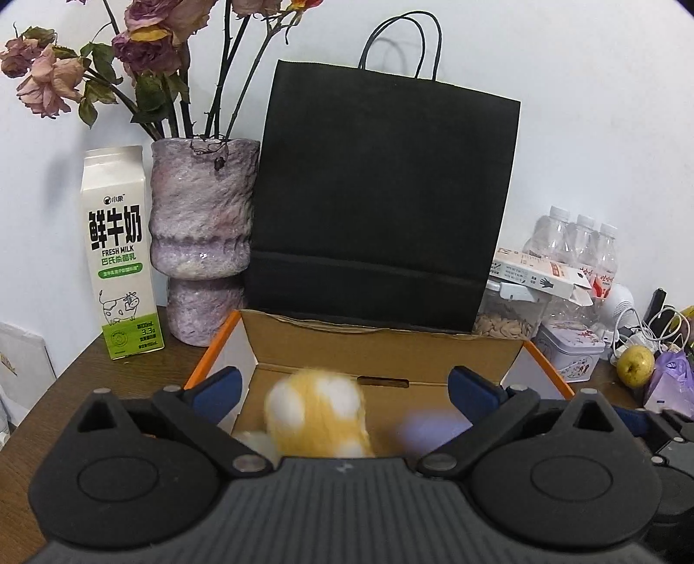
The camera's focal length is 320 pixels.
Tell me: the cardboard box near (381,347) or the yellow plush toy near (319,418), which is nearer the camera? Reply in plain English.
It looks like the yellow plush toy is nearer.
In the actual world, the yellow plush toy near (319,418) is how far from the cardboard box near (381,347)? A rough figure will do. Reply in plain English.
roughly 0.17 meters
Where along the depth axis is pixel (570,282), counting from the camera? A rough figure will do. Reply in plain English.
It's about 0.30 meters away.
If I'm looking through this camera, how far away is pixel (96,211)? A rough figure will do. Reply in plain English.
The depth is 0.24 meters.
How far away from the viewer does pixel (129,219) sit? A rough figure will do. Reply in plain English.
Roughly 0.27 meters from the viewpoint.
